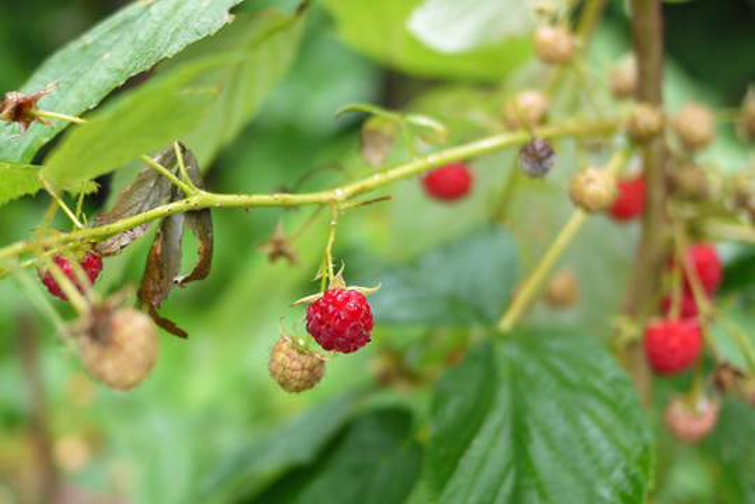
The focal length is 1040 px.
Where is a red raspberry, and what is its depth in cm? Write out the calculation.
Location: (340, 319)
Endpoints: (306, 314), (372, 326)
Apparent size = √((372 - 306)² + (326 - 314)²) = 67 px
True size ≈ 1.5 cm
Depth = focal length · true size / apparent size = 1040 · 1.5 / 67 = 23.3 cm
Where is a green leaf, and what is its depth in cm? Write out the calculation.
Location: (132, 126)
Endpoints: (46, 177), (223, 62)
Apparent size = √((223 - 46)² + (177 - 62)²) = 211 px
True size ≈ 4.1 cm
Depth = focal length · true size / apparent size = 1040 · 4.1 / 211 = 20.2 cm
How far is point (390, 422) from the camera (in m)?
0.336
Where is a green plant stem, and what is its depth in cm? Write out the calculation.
Location: (554, 254)
Endpoints: (501, 331), (628, 147)
Apparent size = √((628 - 501)² + (331 - 147)²) = 224 px
True size ≈ 6.6 cm
Depth = focal length · true size / apparent size = 1040 · 6.6 / 224 = 30.6 cm
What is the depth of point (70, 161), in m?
0.203
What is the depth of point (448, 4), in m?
0.369
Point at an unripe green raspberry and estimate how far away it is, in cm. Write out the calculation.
Location: (119, 347)
Endpoints: (95, 378), (147, 315)
Apparent size = √((147 - 95)² + (378 - 315)²) = 82 px
True size ≈ 1.5 cm
Depth = focal length · true size / apparent size = 1040 · 1.5 / 82 = 19.0 cm
